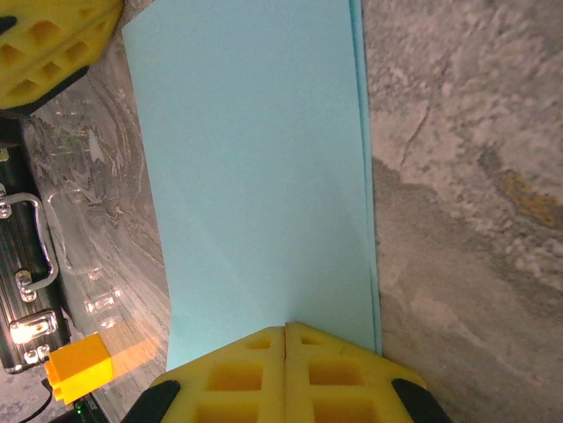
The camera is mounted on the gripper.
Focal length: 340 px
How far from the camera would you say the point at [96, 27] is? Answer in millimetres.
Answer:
119 millimetres.
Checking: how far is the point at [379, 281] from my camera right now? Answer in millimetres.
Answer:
69 millimetres.
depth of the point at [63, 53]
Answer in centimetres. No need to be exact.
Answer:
12 centimetres.
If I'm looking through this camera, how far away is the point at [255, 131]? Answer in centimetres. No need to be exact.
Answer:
9 centimetres.
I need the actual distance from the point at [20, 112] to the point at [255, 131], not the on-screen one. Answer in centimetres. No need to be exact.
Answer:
11 centimetres.
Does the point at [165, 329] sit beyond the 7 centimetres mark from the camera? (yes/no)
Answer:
Yes.
